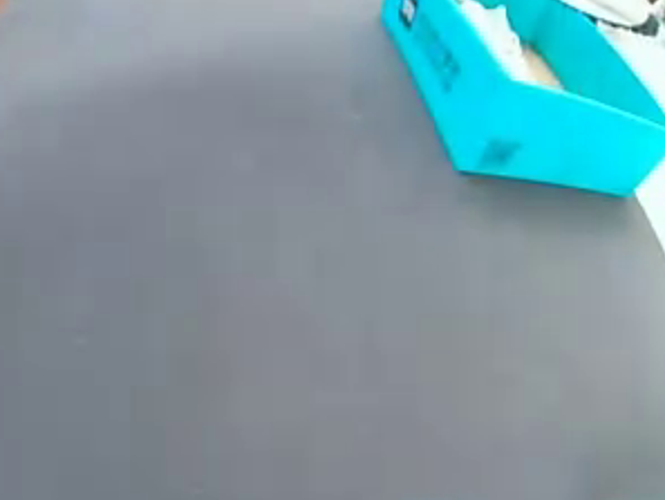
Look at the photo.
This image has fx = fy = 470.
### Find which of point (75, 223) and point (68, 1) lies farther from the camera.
point (68, 1)

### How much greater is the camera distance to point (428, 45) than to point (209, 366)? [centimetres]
21.2 cm

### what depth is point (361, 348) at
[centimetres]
38.0 cm

